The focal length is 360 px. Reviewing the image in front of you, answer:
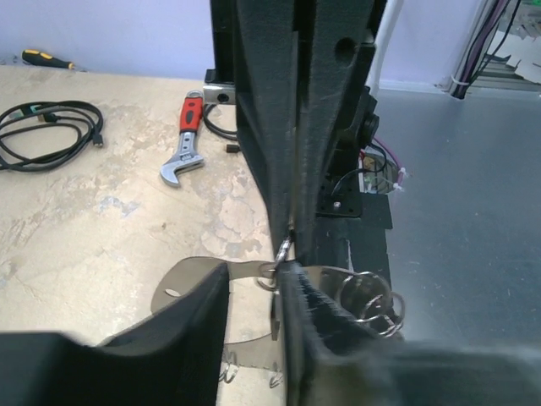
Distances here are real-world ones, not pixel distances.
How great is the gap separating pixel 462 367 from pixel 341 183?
515 mm

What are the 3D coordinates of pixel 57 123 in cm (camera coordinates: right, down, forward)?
(-37.6, -14.1, 64.4)

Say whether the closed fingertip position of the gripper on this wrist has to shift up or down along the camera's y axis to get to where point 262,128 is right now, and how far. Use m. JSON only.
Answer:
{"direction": "up", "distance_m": 0.053}

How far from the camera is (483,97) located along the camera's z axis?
2.411ft

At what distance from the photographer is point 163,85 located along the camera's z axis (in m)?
0.739

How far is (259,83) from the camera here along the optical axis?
0.128m

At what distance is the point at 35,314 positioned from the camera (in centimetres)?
41.2

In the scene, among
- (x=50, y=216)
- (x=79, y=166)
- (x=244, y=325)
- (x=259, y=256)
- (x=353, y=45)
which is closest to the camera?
(x=353, y=45)

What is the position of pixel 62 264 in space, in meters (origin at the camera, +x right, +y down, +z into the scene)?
(-0.260, 0.077, 0.457)

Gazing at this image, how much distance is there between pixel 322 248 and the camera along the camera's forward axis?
1.564 ft

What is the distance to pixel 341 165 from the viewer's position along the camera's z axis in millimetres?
516

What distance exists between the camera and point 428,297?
43.0 centimetres

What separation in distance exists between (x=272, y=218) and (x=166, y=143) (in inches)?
20.46

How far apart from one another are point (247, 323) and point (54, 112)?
53.6cm

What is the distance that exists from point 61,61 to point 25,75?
0.087 m

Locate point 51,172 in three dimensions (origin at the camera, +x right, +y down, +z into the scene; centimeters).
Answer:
(-33.7, -4.6, 56.4)

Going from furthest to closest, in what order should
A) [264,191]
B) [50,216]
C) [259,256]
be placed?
[50,216] > [259,256] > [264,191]

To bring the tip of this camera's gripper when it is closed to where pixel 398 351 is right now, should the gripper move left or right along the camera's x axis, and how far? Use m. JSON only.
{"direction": "right", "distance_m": 0.017}

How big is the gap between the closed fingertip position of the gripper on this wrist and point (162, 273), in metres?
0.334

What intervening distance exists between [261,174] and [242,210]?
1.193 feet

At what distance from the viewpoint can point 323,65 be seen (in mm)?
126

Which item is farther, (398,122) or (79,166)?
(398,122)

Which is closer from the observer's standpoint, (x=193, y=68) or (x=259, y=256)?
(x=259, y=256)

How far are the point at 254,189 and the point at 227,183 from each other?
0.041 meters

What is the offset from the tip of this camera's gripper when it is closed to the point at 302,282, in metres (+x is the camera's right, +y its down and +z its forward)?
(0.015, 0.001, -0.027)

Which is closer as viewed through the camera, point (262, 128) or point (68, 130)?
point (262, 128)

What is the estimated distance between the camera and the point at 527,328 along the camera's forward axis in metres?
0.405
